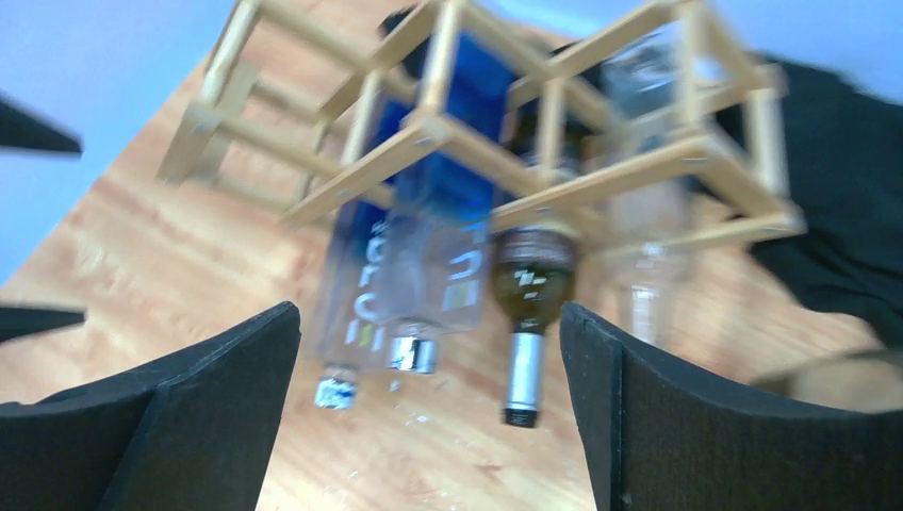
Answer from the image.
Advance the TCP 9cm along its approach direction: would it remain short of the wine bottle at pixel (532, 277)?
yes
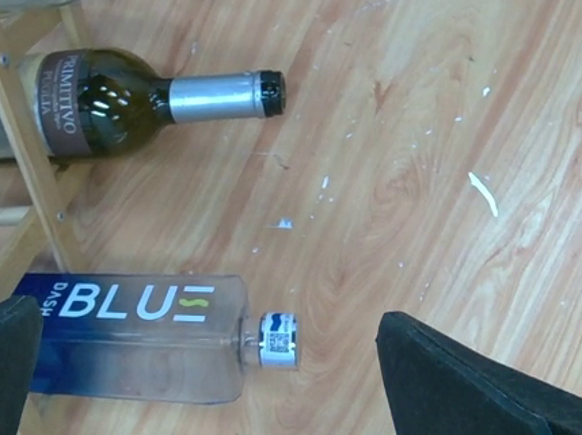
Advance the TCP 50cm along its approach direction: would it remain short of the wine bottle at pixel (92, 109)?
no
